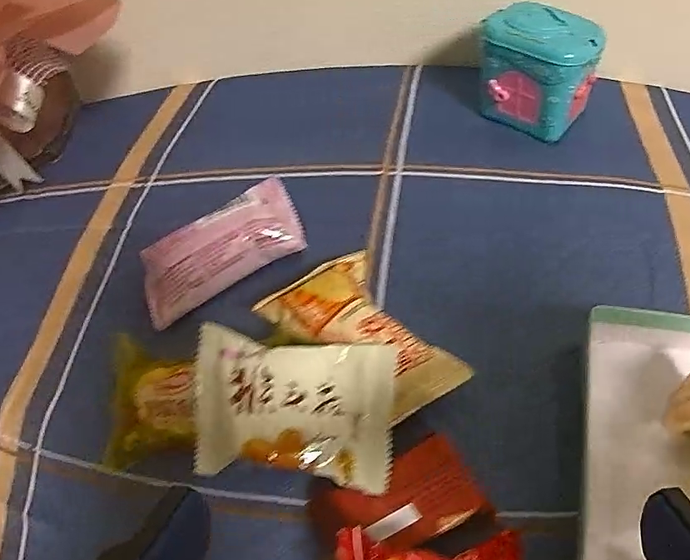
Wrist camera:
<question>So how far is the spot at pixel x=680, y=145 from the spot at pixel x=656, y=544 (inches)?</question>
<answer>15.2 in.</answer>
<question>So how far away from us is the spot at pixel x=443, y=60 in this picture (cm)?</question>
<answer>44.8 cm.</answer>
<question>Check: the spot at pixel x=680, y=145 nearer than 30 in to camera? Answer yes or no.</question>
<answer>Yes.</answer>
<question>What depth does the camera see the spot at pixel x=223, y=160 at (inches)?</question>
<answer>15.8 in.</answer>
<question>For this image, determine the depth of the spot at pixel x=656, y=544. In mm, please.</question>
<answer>82 mm.</answer>
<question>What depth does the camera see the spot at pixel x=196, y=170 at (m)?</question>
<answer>0.400 m.</answer>
